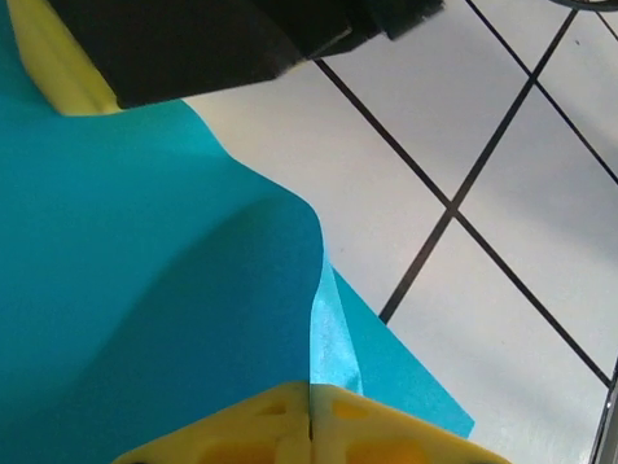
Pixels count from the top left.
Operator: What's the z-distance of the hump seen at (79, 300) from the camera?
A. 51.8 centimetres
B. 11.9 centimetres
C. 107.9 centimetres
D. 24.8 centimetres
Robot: B
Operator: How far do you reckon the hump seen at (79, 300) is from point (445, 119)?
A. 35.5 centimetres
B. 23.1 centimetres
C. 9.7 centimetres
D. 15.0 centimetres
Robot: D
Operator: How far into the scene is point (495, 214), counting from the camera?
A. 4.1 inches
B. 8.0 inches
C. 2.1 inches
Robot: B
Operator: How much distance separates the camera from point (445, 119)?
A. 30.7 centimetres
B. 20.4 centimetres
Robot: B
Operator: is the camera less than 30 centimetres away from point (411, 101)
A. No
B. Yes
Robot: B
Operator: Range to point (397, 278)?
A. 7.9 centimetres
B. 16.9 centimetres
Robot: B
